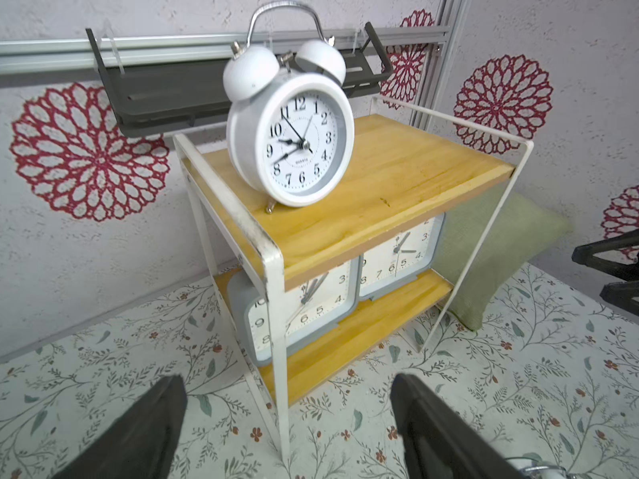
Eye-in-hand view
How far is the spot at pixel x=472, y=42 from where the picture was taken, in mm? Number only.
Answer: 704
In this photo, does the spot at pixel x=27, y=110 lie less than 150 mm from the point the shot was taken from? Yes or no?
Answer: no
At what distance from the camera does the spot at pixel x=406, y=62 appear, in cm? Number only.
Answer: 71.1
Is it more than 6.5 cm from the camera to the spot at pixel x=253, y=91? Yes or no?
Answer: yes
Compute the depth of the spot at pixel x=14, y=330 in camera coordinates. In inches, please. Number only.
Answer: 17.3
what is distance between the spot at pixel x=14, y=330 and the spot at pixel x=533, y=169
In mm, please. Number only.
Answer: 1149
